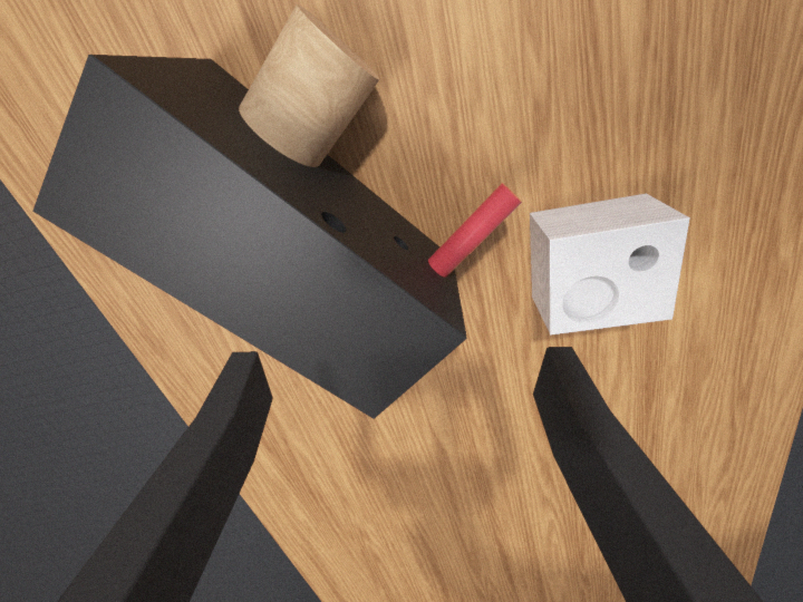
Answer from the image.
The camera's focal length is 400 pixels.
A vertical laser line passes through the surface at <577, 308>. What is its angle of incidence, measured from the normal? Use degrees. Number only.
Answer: 0
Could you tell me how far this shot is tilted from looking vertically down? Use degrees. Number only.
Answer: 30
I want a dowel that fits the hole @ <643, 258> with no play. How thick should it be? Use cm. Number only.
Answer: 1.6
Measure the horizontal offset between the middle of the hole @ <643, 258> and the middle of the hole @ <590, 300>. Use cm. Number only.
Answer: 3.5
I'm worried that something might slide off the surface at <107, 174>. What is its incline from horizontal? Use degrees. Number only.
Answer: 0
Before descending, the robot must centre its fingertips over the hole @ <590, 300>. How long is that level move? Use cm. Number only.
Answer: 11.2
